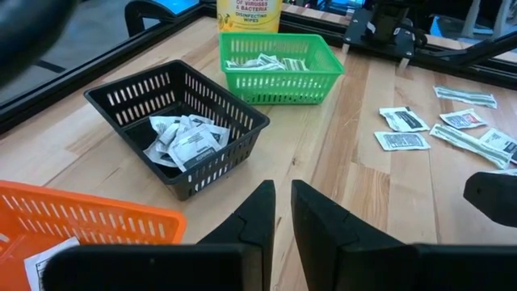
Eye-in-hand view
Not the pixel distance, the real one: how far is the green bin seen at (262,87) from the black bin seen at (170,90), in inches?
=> approx 4.6 in
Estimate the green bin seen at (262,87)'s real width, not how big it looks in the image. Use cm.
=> Roughly 15.3 cm.
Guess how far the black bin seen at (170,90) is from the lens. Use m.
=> Close to 0.326 m.
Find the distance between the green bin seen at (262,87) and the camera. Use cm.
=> Its depth is about 33.1 cm.
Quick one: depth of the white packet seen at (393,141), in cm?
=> About 32.5 cm.
